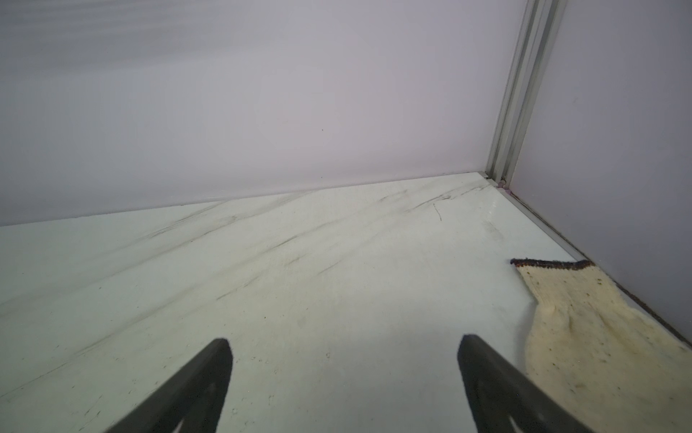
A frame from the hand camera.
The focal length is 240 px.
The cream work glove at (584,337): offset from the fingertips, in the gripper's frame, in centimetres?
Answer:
right: 19, down: 8, forward: 7
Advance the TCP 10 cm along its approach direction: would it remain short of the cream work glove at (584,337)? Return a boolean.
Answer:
false
